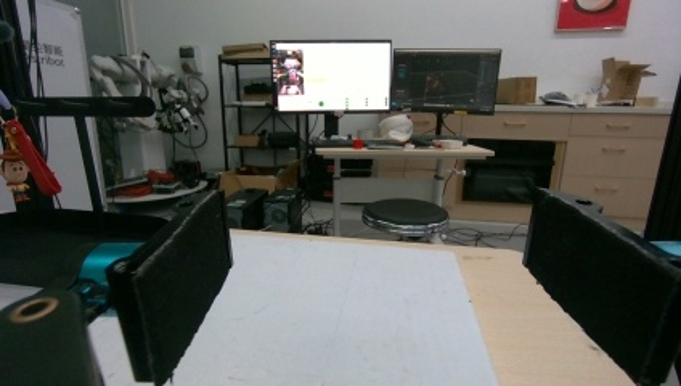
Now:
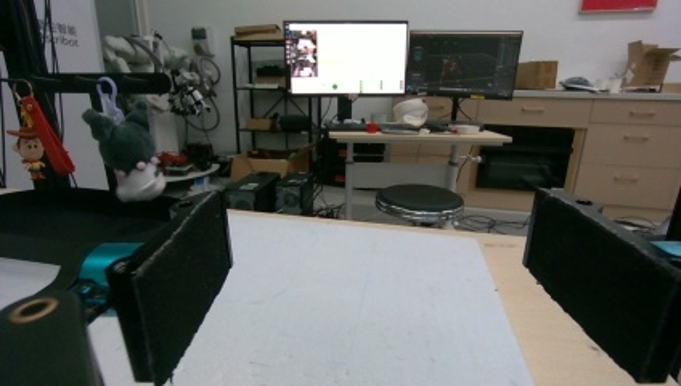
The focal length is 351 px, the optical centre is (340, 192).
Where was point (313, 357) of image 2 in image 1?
[291, 371]
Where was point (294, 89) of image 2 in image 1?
[281, 106]
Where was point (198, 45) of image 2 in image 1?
[186, 64]
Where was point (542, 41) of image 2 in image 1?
[520, 58]
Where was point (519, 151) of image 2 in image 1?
[504, 165]
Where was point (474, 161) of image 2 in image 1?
[459, 175]
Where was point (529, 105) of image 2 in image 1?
[511, 119]
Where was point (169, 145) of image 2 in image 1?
[156, 163]
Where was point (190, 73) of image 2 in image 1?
[177, 91]
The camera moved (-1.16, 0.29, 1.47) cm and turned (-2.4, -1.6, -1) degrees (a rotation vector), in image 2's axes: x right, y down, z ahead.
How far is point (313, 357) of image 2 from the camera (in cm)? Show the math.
In image 1: (291, 371)
Lens distortion: small
Without the rotation = (291, 371) rotated by (2.4, 1.6, 1) degrees = (299, 351)
Disparity in x = 299 − 313 = -14 px
Pixels from centre = 299 − 340 = -41 px
Depth = (focal length × move right − pixels from centre × move ahead) / disparity = (351 × (-1.16) − (-41) × 1.47) / (-14) = (-407.16 − (-60.27)) / (-14) = -346.89 / (-14) = 24.8 cm
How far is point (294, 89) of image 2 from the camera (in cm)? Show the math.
In image 1: (281, 106)
Lens distortion: small
Without the rotation = (281, 106) rotated by (2.4, 1.6, 1) degrees = (292, 90)
Disparity in x = 292 − 294 = -2 px, too small to triangulate
Depth ≈ 178.2 cm
